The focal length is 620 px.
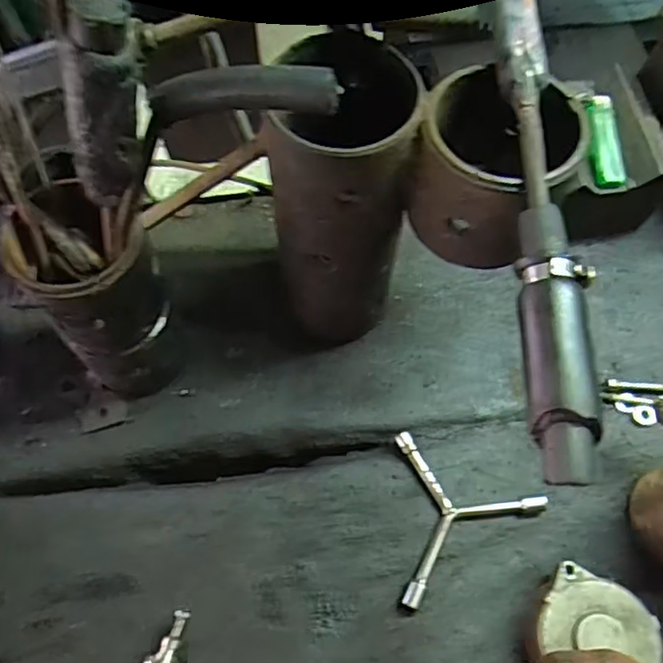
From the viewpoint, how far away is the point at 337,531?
0.47 metres

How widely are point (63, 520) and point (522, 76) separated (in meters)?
0.43

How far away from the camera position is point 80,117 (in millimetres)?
264

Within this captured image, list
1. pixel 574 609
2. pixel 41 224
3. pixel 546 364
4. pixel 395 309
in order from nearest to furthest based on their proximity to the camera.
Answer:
pixel 546 364 → pixel 41 224 → pixel 574 609 → pixel 395 309

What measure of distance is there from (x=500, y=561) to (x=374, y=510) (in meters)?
0.10

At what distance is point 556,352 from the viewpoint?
26.3 cm

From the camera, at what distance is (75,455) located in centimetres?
48.4

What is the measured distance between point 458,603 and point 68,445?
320 millimetres

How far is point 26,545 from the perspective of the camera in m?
0.46

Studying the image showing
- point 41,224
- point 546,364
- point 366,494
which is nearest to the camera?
point 546,364

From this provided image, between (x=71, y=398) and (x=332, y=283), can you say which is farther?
(x=71, y=398)

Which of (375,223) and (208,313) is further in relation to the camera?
(208,313)

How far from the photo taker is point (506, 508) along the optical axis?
46.4 centimetres

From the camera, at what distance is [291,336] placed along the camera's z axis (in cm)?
53.1

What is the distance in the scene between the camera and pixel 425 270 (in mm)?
557

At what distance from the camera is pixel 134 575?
1.492ft

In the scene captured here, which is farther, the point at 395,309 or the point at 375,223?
the point at 395,309

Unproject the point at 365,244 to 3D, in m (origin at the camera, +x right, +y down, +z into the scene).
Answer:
(0.022, -0.055, 0.395)

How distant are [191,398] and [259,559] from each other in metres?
0.14

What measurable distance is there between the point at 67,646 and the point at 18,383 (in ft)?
0.68

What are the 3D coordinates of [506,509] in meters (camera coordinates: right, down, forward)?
(0.131, 0.133, 0.464)

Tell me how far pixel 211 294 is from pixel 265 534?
20.5cm

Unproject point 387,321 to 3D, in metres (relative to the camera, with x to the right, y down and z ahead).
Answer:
(0.048, -0.009, 0.533)
